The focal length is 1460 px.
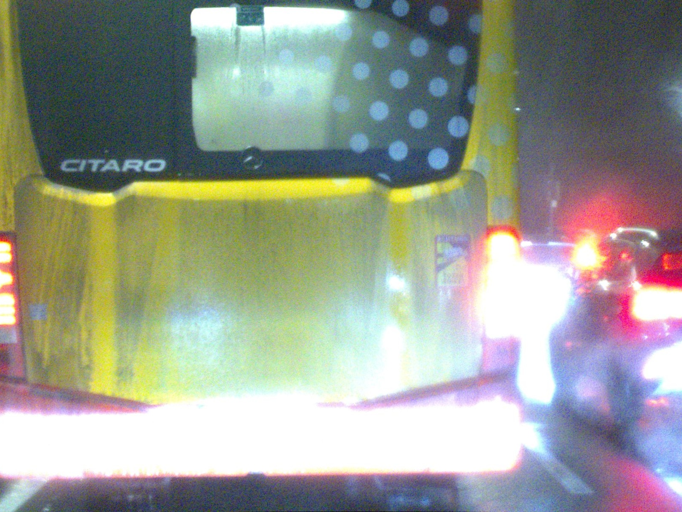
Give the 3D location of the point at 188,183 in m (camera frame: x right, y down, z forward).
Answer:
(-0.68, -0.32, 6.51)

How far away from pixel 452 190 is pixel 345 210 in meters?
0.50

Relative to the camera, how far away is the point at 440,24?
654 centimetres

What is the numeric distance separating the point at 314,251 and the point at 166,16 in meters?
1.23

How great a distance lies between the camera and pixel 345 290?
6552 millimetres

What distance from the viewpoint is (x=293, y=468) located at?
6533mm

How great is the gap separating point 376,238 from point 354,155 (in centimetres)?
39

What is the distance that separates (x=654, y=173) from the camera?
11.5 meters

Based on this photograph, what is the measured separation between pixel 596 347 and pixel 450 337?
4253mm

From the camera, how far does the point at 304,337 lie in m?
6.53

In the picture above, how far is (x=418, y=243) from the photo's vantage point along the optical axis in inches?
258

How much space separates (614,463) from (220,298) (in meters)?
4.42

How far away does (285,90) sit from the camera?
21.5ft

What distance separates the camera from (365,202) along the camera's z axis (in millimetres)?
6552

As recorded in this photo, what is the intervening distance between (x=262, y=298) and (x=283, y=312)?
0.11 m

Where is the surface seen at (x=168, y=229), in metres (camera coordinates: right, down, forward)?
(-0.77, -0.12, 6.50)

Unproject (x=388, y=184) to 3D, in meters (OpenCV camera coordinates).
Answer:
(0.21, -0.32, 6.54)

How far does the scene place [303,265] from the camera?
21.5 ft
